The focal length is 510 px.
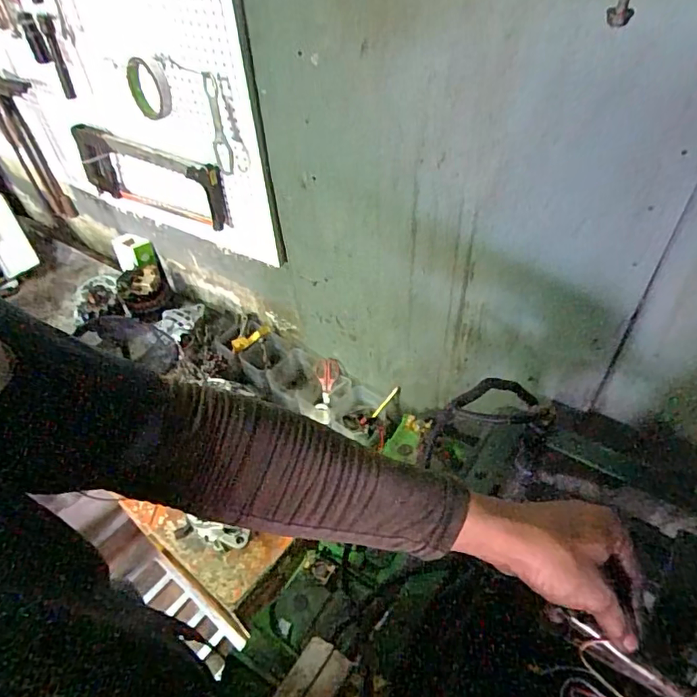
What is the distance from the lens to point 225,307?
51.27 inches

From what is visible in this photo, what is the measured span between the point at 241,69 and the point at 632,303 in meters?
0.62

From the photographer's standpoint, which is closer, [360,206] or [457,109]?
[457,109]

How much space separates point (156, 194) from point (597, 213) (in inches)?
33.01

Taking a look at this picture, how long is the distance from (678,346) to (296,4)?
63.9 centimetres

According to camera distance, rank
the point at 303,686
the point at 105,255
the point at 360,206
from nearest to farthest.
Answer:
1. the point at 303,686
2. the point at 360,206
3. the point at 105,255

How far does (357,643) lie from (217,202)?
2.418 ft

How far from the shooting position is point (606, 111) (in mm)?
516

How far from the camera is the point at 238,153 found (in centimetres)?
84.1

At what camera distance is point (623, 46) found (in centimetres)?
47.7

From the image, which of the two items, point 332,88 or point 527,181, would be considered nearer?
point 527,181

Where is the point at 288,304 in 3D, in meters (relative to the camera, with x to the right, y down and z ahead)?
(-0.130, -0.095, 1.085)

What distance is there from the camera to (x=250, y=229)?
0.96 m

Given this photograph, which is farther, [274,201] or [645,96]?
[274,201]

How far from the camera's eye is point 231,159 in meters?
0.85

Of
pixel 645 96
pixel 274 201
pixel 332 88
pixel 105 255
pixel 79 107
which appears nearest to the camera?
pixel 645 96

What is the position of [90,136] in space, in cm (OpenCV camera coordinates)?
(-51.5, -42.4, 100.9)

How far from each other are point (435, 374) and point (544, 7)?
0.57m

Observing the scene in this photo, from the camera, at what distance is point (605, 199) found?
0.56 metres

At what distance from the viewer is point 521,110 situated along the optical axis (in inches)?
22.21

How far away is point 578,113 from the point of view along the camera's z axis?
0.53 metres

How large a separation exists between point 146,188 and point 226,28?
443 mm

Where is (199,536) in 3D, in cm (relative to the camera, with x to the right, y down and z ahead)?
(-27.4, 34.6, 93.0)
